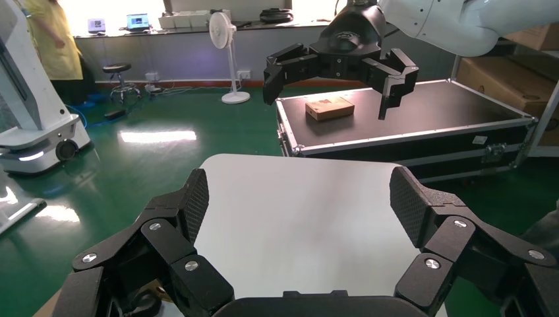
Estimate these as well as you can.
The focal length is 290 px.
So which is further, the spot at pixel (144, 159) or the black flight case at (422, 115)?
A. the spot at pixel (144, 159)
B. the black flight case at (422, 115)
A

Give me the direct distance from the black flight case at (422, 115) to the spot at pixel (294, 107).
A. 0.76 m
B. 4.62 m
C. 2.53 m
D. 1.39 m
A

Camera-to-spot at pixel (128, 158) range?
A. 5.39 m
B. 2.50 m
B

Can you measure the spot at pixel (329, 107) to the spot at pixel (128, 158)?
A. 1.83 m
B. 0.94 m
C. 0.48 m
A

